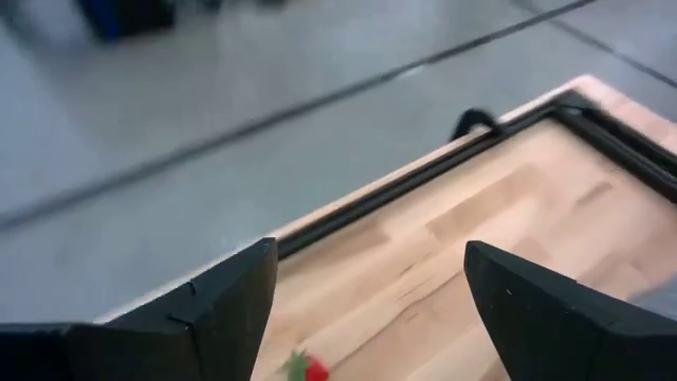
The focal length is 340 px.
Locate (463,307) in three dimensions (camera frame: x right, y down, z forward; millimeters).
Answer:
(145, 135, 406)

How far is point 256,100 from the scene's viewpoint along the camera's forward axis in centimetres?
199.8

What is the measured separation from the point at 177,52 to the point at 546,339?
2628mm

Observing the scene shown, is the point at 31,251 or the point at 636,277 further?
the point at 31,251

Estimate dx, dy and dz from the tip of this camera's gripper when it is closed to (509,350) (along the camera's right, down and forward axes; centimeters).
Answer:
(3.2, 2.0, -2.5)

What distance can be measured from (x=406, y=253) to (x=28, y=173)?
1.934m

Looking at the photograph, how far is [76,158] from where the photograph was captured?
1655 millimetres

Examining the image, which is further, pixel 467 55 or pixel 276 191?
pixel 467 55

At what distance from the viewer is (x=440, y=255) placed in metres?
0.446

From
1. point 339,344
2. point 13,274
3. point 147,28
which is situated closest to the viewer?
point 339,344

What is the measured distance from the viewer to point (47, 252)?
1350 mm

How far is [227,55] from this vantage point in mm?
2253

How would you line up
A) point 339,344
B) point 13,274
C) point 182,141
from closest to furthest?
point 339,344, point 13,274, point 182,141

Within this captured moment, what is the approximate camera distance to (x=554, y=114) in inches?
23.61

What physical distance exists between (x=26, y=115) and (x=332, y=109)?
5.378 ft

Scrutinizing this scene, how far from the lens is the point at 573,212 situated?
495 mm

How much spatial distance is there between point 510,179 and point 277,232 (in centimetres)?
36.0

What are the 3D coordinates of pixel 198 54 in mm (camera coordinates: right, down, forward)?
(-946, -920, 2249)

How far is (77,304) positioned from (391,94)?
1832 millimetres

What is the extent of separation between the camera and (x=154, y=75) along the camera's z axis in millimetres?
2077

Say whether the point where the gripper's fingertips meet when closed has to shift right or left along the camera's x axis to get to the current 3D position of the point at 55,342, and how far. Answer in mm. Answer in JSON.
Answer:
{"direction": "left", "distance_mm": 39}

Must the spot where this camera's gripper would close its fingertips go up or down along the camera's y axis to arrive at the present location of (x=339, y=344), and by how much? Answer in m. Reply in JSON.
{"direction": "down", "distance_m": 0.146}

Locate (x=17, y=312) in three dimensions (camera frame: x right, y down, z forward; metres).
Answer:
(-1.154, 0.423, 1.209)

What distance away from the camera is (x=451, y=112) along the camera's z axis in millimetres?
2014

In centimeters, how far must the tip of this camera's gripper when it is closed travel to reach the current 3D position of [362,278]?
32.3

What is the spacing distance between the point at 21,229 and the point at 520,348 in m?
1.911

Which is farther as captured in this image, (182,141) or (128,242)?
(182,141)
